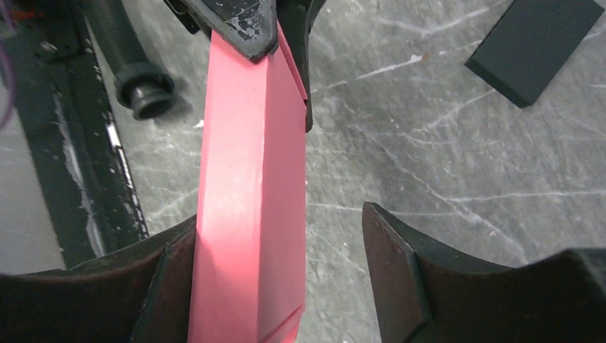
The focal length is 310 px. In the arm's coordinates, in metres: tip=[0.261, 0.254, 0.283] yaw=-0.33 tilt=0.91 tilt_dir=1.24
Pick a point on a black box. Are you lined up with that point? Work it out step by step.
Black box: pixel (524, 50)
Where the gripper would land, going straight down: (296, 208)
Offset right in the picture ≈ 0.286 m
Offset up in the picture ≈ 0.186 m
Picture right, in the arm's axes = (cos(yaw), sin(yaw)) = (cos(-0.33), sin(-0.33)) = (0.946, -0.324)
Picture up, in the arm's axes = (-sin(yaw), cos(yaw)) = (0.324, 0.946)
Move = offset right × picture right + offset up × picture up = 0.286 × (0.946, -0.324) + 0.186 × (0.324, 0.946) = (0.331, 0.083) m
Goal = tip + move = (0.261, 0.254) + (0.331, 0.083) = (0.592, 0.337) m
Length of the move = √(0.331² + 0.083²) = 0.341 m
Lined up (within 0.02 m)? 0.341 ≥ 0.02, so no
